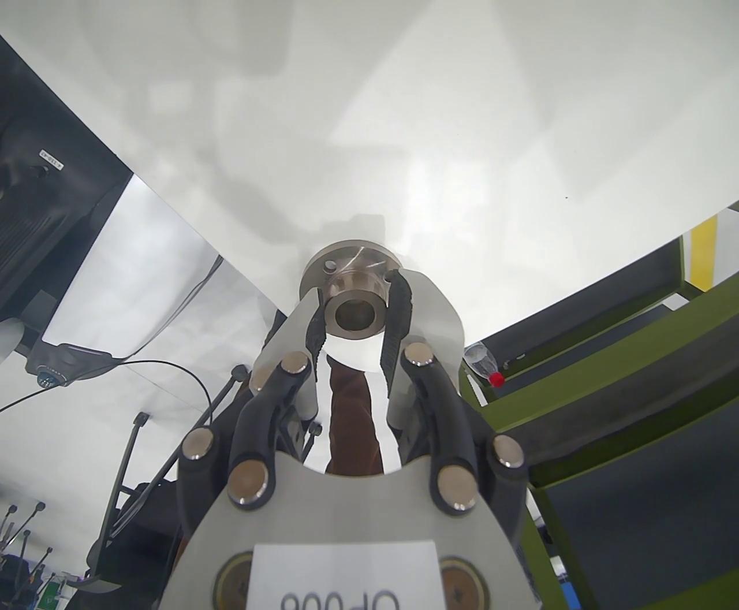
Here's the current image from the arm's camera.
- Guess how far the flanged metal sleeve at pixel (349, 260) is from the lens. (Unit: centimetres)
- Around 12.7 centimetres.
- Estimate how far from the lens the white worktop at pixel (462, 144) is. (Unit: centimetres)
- 10.9 centimetres from the camera.
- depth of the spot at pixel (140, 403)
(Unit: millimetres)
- Depth: 1093 millimetres.
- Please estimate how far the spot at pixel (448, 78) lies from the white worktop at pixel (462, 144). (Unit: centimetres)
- Straight line: 2.4 centimetres.
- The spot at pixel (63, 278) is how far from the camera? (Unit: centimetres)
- The depth is 51.4 centimetres.
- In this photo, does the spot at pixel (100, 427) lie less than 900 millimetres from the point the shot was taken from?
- no
